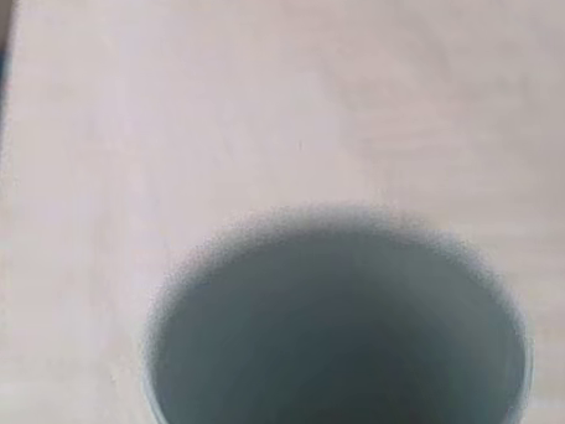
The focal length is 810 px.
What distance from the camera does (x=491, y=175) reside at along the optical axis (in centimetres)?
37.5

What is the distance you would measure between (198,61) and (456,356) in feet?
1.093

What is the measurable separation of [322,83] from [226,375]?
285 mm

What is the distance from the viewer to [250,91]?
44.9 cm

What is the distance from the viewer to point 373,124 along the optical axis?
0.415 meters

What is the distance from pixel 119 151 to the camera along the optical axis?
41.2 cm

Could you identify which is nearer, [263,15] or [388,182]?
[388,182]

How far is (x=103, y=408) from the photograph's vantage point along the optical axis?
0.937 ft

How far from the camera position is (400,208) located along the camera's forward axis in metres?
0.361

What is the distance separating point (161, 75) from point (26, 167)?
0.348 feet

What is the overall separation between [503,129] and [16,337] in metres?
0.244

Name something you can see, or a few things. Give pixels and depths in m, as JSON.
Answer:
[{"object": "plain grey-blue tumbler cup", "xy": [338, 388], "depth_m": 0.209}]

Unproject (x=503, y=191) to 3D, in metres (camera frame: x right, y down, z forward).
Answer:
(0.094, -0.010, 0.365)

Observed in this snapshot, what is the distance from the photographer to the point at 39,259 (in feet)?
1.148

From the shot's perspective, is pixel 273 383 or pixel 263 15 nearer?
pixel 273 383

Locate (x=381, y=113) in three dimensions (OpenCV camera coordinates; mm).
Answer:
(48, -51, 421)

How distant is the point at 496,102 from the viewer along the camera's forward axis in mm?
420
